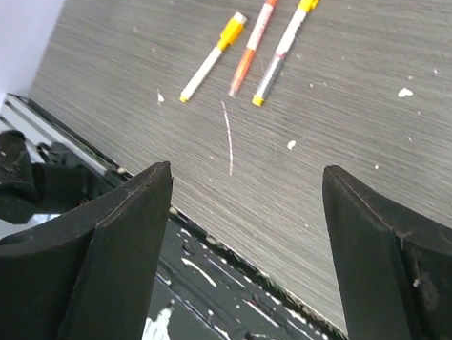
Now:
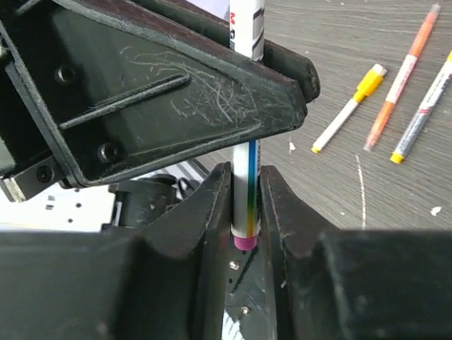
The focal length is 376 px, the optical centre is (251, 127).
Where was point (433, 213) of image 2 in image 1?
[289, 147]
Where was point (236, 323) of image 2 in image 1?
hidden
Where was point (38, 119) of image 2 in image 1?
out of view
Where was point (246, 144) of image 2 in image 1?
moved
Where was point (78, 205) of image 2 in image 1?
out of view
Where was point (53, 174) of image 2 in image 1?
out of view
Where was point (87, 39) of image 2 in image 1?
out of view
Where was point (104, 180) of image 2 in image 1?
out of view
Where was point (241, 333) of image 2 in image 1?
hidden
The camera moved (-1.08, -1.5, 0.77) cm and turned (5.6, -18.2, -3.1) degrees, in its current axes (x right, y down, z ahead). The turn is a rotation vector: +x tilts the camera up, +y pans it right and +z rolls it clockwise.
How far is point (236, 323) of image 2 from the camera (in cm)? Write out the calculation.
In image 1: hidden, so can't triangulate
Estimated depth ≈ 43.1 cm
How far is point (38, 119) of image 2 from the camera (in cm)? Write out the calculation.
In image 1: out of view, so can't triangulate
Estimated depth ≈ 12.5 cm
